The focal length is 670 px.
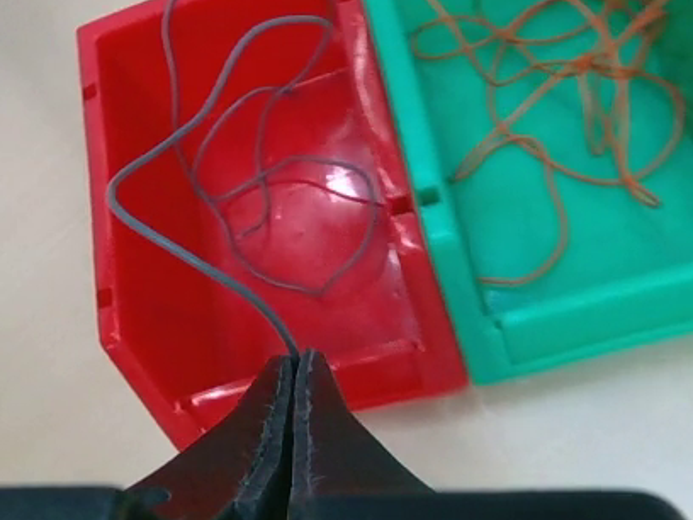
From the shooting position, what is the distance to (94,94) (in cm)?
27.5

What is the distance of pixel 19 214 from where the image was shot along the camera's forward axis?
0.372 m

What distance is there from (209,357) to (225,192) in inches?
3.36

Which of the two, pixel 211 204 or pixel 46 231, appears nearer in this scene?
pixel 211 204

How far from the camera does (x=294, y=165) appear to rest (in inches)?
12.82

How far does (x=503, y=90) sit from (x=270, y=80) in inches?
4.24

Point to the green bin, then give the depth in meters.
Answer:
[625,303], 0.227 meters

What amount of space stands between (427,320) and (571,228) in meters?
0.089

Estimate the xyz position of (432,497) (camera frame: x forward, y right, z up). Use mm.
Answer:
(33, 4, -12)

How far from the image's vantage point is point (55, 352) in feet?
1.112

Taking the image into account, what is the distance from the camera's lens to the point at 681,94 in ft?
0.901

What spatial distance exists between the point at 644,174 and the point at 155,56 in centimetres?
21.0

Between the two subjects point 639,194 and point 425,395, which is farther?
point 639,194

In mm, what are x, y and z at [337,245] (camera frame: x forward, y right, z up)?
(308, -5, 6)

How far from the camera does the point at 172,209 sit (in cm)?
30.2

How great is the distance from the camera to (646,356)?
0.262 meters

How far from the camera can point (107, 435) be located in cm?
31.6

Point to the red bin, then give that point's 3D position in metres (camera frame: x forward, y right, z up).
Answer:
(371, 352), at (0.244, 0.009, -0.034)

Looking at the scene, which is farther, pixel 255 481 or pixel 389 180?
pixel 389 180

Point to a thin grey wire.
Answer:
[192, 260]
